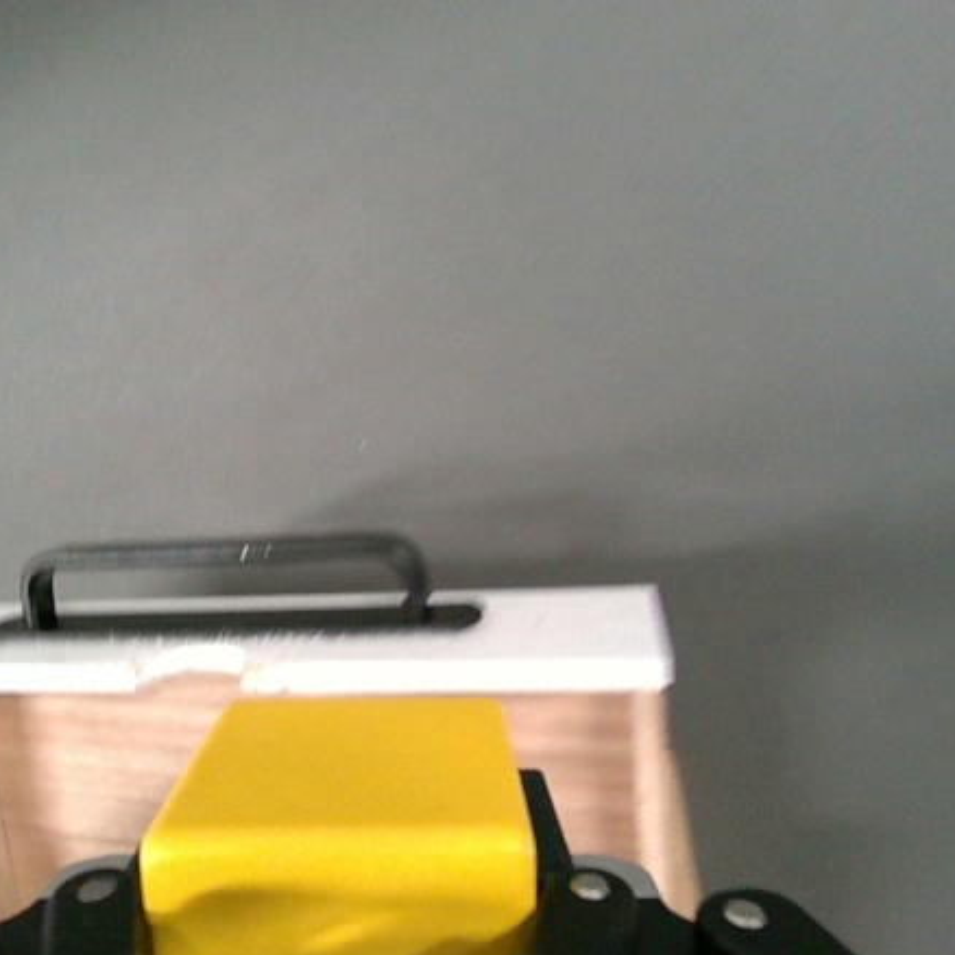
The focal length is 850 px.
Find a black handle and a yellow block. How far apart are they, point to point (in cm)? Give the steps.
Black handle: at (384, 546), depth ~ 30.1 cm
Yellow block: at (341, 860), depth ~ 10.4 cm
Offset in the image plane ~ 3.4 cm
Depth offset = 30.1 - 10.4 = 19.7 cm
Straight-line distance = sqrt(offset in the image plane**2 + depth offset**2) = sqrt(3.4**2 + 19.7**2) = 20.0 cm
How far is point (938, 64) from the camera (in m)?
0.357
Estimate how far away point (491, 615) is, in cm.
30.8
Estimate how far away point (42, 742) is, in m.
0.380
